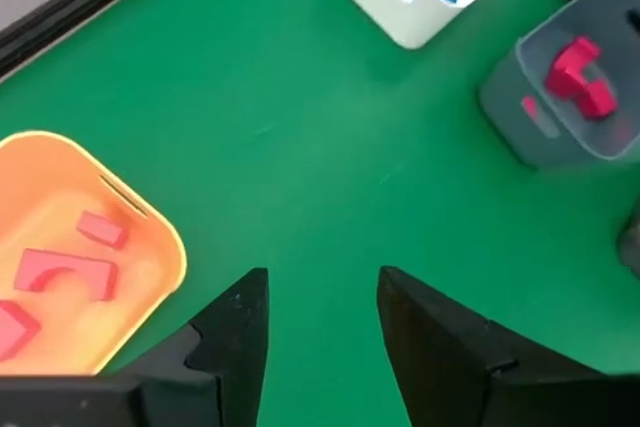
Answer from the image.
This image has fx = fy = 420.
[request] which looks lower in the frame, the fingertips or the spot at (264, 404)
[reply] the spot at (264, 404)
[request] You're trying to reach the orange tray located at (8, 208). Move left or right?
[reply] left
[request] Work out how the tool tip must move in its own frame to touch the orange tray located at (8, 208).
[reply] 21.0 centimetres left, 4.3 centimetres down and 18.4 centimetres forward
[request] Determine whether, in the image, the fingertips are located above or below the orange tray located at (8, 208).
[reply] below
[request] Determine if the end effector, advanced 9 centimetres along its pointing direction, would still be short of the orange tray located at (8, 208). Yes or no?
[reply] yes
